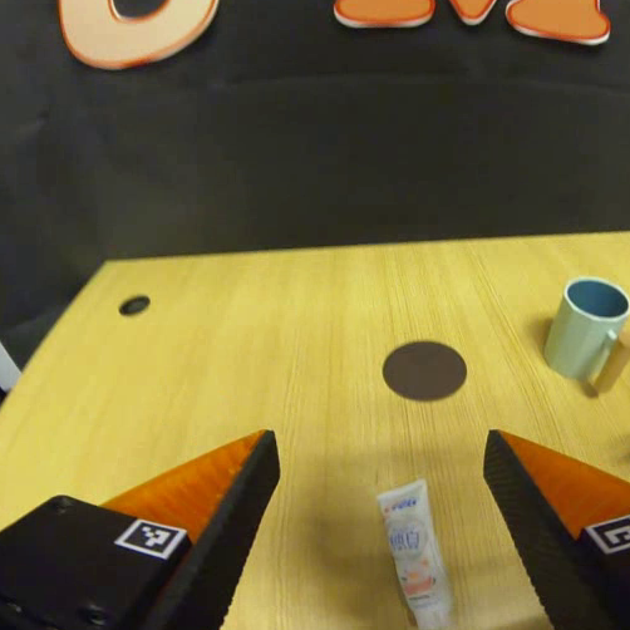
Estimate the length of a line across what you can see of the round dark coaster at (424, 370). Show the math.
Physical span ≈ 9.1 cm
Edge pixels: (383, 370), (466, 370)
Span in pixels = 466 − 383 = 83 px
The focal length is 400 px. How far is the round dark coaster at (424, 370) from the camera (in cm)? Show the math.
Distance = focal length × physical span / span in pixels = 400 × 9.1 / 83 = 43.9 cm
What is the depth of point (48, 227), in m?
0.543
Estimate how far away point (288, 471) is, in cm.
31.4
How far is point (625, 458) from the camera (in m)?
0.291
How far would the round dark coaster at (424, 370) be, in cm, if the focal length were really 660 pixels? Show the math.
Distance = focal length × physical span / span in pixels = 660 × 9.1 / 83 = 72.4 cm
